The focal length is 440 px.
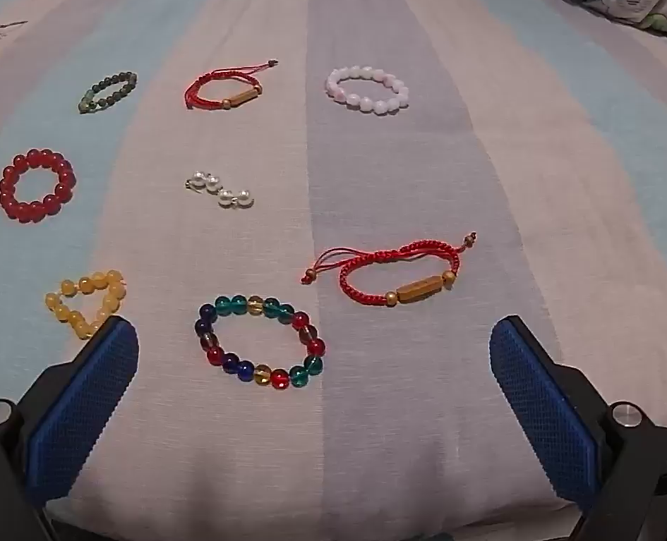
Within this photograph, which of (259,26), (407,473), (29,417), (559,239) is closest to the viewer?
(29,417)

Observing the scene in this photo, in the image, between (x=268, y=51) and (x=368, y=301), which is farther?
(x=268, y=51)

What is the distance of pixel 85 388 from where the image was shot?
0.258 feet

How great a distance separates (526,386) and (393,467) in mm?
135

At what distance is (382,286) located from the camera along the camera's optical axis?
261mm

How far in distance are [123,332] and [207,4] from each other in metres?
0.566

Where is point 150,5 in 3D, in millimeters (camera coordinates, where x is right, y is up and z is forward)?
(-268, 376, 503)

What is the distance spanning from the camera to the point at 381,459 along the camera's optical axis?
0.207m

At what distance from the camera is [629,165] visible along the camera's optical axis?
1.111 ft

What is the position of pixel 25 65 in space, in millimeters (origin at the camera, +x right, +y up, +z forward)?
(-391, 242, 400)

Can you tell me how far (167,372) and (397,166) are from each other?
0.217 metres

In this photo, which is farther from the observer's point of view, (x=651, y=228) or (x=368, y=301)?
(x=651, y=228)

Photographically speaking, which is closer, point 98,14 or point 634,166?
point 634,166

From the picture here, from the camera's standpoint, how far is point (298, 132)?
1.094 ft

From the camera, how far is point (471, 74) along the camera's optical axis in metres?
0.410

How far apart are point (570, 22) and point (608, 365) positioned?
0.619m

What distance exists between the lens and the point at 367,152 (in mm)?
327

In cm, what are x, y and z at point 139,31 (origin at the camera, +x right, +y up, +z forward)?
(-24.6, 29.3, 44.6)

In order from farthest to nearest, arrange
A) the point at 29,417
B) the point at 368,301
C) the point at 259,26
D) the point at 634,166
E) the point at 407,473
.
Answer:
the point at 259,26 → the point at 634,166 → the point at 368,301 → the point at 407,473 → the point at 29,417

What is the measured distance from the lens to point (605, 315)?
0.252 metres

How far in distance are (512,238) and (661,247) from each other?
0.476ft

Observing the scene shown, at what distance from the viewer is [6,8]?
1.772ft

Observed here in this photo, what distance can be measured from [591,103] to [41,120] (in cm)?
57.8
